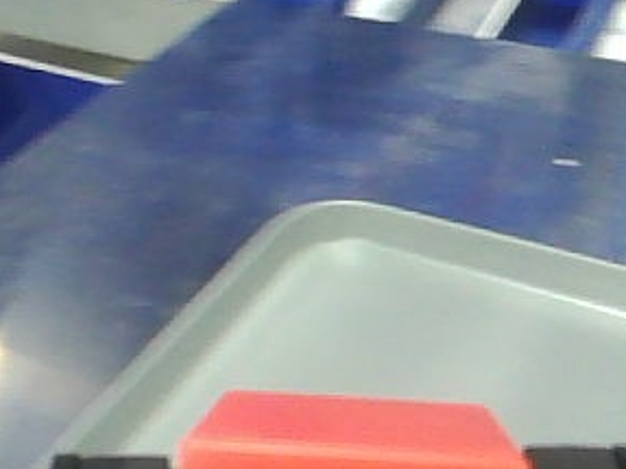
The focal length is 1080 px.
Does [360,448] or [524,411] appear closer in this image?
[360,448]

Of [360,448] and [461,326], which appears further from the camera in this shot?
[461,326]

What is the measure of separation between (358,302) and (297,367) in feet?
0.14

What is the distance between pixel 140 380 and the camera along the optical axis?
39.2 cm

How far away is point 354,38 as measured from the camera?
61.6cm

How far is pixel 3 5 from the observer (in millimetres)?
769

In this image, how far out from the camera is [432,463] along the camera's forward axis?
0.327 ft

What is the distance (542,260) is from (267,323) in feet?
0.37

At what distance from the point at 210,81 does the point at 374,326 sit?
0.22m

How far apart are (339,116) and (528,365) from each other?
0.650 feet

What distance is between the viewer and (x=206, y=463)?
0.10 metres

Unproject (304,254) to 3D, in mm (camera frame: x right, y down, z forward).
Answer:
(-4, 8, 464)

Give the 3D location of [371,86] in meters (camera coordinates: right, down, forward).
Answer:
(0.031, -0.078, 0.569)

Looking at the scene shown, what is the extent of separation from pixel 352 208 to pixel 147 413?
126mm

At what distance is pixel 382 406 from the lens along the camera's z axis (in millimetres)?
117

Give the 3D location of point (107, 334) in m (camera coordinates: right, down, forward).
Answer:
(-0.082, 0.041, 0.440)

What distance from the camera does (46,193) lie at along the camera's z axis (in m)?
0.53

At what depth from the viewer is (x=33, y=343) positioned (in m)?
0.44

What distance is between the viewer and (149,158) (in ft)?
1.78

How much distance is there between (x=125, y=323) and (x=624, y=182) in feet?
0.73
